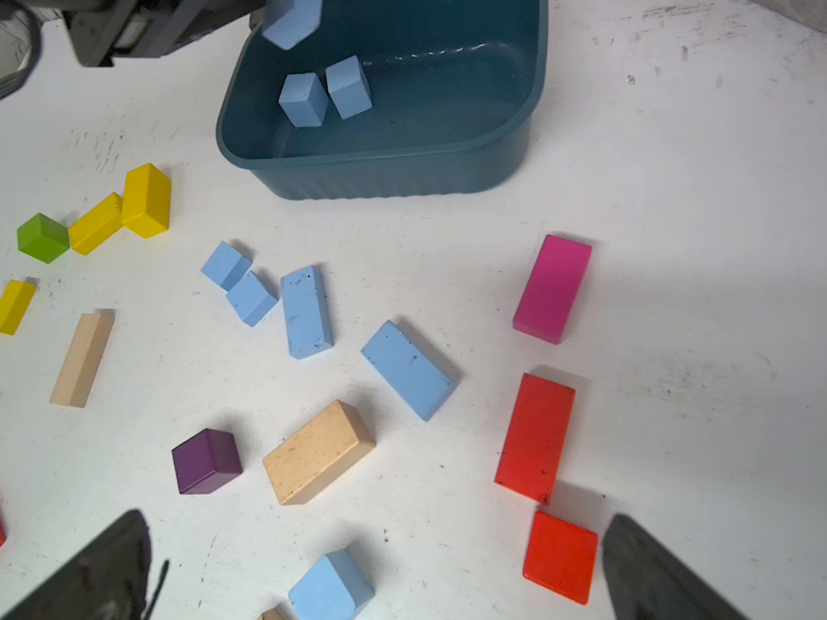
### Suppose the picture is rotated 180 degrees. Which side of the gripper would the red bar at pixel column 535, row 438 then be on, left or right?
left

### Quick one, camera's view: which side of the neighbour cube at pixel column 251, row 299 is closer to the gripper, right or left?
right

### A cursor meant for the wider bar at pixel column 406, row 371 was placed on the red bar at pixel column 535, row 438 by mistake. Which direction, as seen in this photo, corrects it: left or right?
left

### If this image were shown on a transparent display and viewed from its front, is the narrow bar at pixel column 305, row 311 to the left or right of the magenta block at pixel column 550, row 288?
left

### Seen from the camera, does reaching the neighbour cube at pixel column 251, row 299 from its right put the hand between the magenta block at pixel column 550, row 288 and the neighbour cube at pixel column 251, row 299?
yes

### Suppose two copies of the purple cube at pixel column 205, row 461 slid sideways at the same speed in opposite directions. Which way, left or right, is the one that exits the photo first going?
left

